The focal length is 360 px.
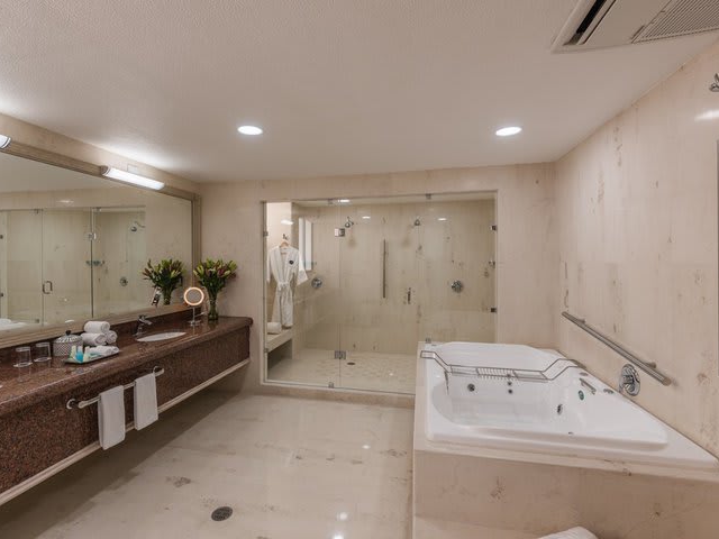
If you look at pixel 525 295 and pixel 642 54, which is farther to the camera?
pixel 525 295

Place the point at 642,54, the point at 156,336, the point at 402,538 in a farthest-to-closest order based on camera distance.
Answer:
the point at 156,336 > the point at 402,538 > the point at 642,54

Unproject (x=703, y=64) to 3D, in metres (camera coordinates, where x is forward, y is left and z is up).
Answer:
(1.55, -1.42, 0.85)

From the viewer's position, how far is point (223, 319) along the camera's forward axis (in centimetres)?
366

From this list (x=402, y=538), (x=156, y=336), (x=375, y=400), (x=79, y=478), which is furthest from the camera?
(x=375, y=400)

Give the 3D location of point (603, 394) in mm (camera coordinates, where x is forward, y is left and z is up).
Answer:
(2186, -1444, -744)

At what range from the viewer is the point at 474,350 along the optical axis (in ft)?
10.6

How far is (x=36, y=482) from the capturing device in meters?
1.67

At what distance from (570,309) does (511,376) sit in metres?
0.72

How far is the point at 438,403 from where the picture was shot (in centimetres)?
228

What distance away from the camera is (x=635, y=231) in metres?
2.03

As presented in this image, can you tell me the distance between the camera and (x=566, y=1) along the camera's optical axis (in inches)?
47.6

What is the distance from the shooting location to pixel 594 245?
252 cm

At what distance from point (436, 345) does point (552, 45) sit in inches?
101

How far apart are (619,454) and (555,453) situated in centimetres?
25

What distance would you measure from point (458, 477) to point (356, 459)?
1.15m

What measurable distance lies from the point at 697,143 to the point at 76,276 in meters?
3.65

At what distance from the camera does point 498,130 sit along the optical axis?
2410mm

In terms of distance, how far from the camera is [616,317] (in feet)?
7.34

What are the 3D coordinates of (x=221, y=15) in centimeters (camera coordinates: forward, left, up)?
(121, 48, 88)

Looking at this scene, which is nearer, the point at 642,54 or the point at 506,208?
the point at 642,54

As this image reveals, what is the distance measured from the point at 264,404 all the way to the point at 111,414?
5.41 ft

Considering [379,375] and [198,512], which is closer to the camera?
[198,512]
